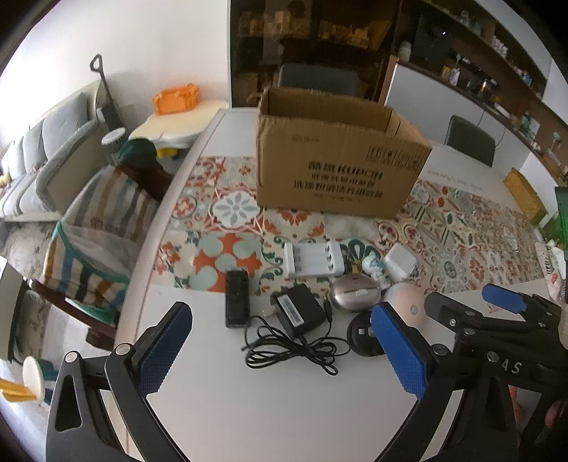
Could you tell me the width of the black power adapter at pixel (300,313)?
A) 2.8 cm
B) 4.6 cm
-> B) 4.6 cm
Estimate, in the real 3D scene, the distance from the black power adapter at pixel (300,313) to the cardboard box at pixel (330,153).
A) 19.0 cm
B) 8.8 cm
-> A) 19.0 cm
